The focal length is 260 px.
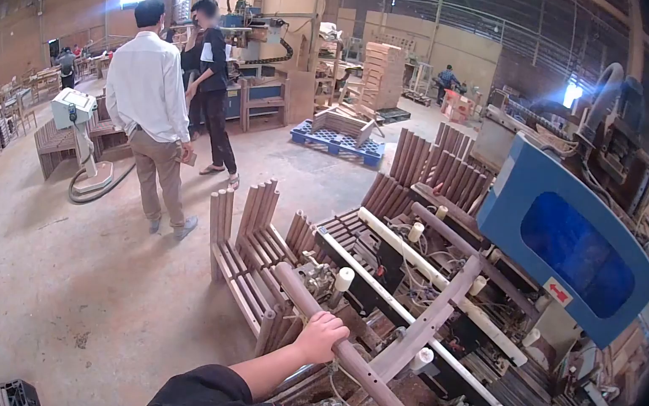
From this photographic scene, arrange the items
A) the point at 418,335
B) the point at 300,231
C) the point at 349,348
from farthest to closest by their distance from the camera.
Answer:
the point at 300,231, the point at 418,335, the point at 349,348

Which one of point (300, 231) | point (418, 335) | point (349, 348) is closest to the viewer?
point (349, 348)

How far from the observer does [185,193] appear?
83.48 inches

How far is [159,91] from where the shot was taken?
106.0cm

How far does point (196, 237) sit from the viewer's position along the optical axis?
1760mm

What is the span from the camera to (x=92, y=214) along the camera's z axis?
1678mm

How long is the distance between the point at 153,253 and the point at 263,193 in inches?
38.92

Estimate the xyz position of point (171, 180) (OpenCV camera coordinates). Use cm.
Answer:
(-99.4, -14.5, 148.4)

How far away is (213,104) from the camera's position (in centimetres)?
187.3

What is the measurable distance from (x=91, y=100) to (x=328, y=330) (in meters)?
2.68

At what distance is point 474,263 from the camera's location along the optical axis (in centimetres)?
79.5

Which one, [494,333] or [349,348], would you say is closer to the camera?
[349,348]

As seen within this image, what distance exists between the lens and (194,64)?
1.92 metres

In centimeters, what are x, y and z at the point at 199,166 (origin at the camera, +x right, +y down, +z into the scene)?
(-125.1, -36.7, 239.8)

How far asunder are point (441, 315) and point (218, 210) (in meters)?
1.05

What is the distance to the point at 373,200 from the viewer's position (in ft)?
5.64

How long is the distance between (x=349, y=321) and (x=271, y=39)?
356.5cm

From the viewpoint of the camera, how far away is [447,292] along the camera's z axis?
2.251 ft

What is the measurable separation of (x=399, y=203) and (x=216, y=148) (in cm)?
166.2

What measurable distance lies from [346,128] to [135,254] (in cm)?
276.2

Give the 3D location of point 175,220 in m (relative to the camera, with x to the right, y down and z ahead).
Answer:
(-1.051, 0.132, 1.624)

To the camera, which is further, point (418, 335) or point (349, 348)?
point (418, 335)
